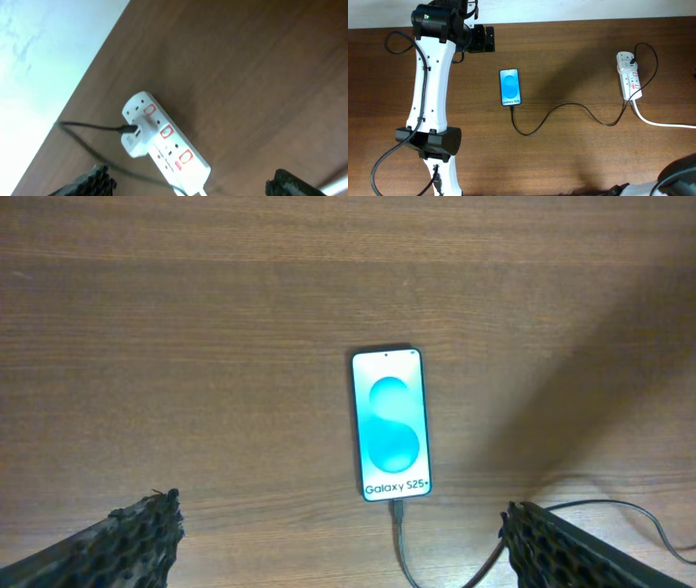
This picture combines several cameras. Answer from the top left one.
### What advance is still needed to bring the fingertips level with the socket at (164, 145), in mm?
Roughly 211 mm.

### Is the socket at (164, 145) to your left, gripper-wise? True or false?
true

